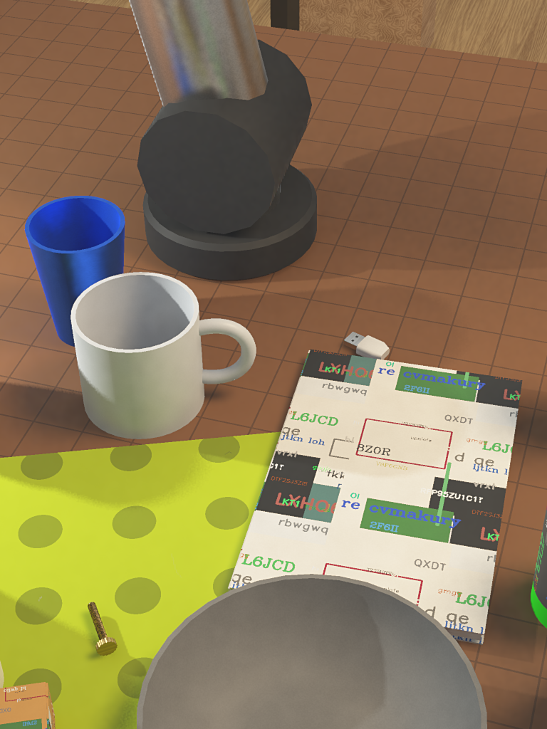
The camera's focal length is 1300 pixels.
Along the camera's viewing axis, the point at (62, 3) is 135.9 cm out.
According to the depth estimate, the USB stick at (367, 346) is 92.9 cm from the camera.
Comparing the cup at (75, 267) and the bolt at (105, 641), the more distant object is the cup.
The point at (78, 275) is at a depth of 89.1 cm.
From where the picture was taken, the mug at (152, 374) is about 83.8 cm away.
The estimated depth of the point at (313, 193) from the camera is 102.9 cm.
